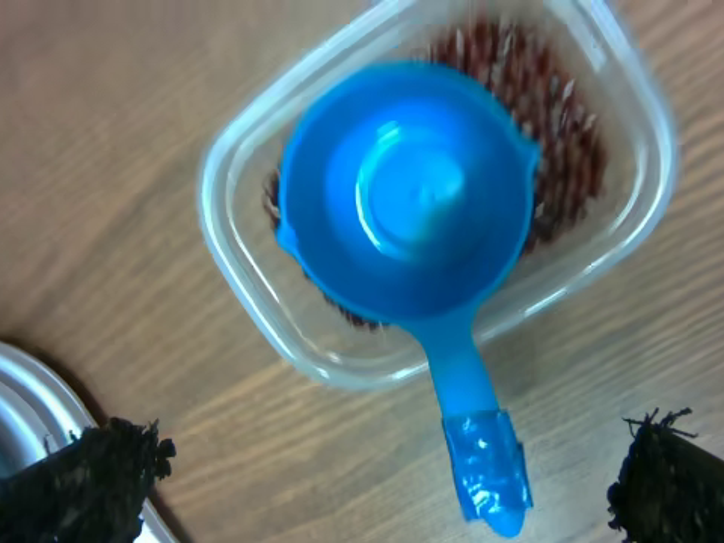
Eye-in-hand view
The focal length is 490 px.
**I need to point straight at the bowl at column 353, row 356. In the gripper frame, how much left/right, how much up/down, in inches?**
The in-plane displacement from the gripper axis to the bowl at column 353, row 356 amounts to 0.6 inches to the left and 1.6 inches down.

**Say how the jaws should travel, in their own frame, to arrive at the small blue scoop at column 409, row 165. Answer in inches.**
Go 0.2 inches to the right, 1.1 inches up and 4.6 inches forward.

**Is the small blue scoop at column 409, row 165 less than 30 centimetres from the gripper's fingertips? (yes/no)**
yes

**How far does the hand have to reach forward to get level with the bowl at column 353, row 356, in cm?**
8.9 centimetres more.

